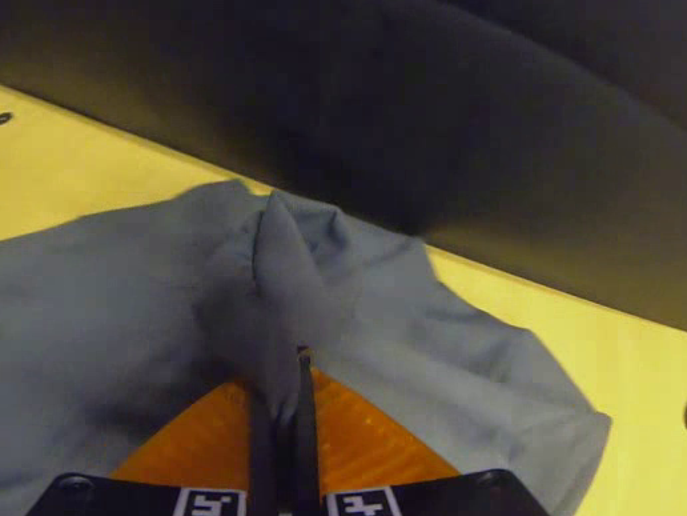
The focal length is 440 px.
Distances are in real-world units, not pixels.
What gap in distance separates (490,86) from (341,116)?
9.8cm

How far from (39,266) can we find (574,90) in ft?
1.227

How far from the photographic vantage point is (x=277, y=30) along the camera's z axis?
193 millimetres

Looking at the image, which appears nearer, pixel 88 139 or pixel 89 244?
pixel 89 244

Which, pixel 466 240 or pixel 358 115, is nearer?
pixel 358 115

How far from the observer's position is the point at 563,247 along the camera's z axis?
32.6 centimetres

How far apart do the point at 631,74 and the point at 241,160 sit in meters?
0.302

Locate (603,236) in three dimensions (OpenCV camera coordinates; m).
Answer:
(0.207, -0.009, 0.293)

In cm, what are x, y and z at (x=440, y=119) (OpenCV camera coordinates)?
(5.8, -8.8, 22.9)

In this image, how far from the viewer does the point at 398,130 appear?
0.249 meters

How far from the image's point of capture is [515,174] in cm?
25.6

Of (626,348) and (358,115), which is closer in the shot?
(358,115)

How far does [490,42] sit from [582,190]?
138 millimetres

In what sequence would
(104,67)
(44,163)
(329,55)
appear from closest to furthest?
(329,55) < (104,67) < (44,163)

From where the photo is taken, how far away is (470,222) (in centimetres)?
33.1

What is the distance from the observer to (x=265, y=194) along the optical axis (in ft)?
1.248

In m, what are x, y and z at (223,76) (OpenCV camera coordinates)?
(-0.076, -0.132, 0.243)

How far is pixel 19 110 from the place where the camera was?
37.1cm

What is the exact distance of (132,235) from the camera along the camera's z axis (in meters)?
0.313

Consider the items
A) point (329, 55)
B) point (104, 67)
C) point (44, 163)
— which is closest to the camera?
point (329, 55)

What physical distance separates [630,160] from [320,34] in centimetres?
19.8

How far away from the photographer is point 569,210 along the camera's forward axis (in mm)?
275

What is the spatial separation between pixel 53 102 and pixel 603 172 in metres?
0.531
